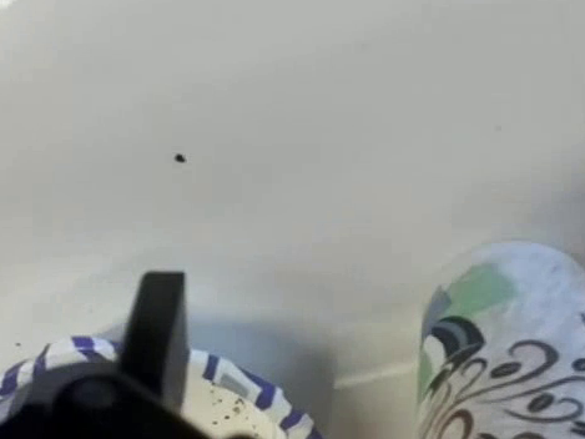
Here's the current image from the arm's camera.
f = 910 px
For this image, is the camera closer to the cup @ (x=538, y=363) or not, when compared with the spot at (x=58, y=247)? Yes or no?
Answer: yes
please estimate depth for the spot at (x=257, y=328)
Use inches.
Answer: Looks like 13.5 in.
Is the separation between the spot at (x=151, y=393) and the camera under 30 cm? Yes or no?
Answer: yes
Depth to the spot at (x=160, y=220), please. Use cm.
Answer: Approximately 31.6 cm.
